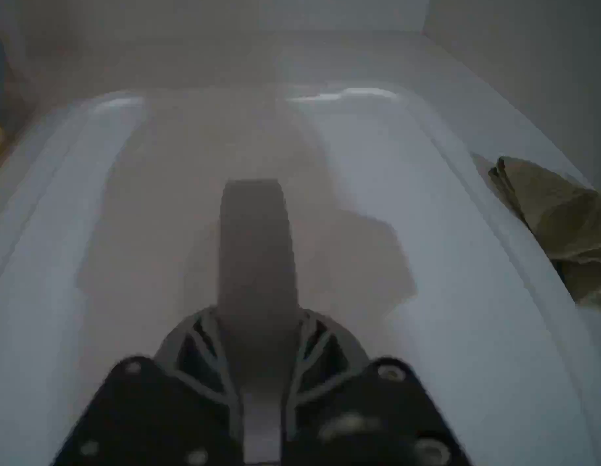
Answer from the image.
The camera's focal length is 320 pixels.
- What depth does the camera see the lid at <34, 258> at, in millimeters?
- 141 mm
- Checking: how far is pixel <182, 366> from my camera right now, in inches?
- 3.3 in
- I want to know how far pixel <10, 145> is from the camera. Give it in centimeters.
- 20.7 cm
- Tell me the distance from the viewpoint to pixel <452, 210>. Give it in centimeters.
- 18.5 cm
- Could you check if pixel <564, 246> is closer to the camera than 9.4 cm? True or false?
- False
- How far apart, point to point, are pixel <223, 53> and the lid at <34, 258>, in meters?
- 0.313 m
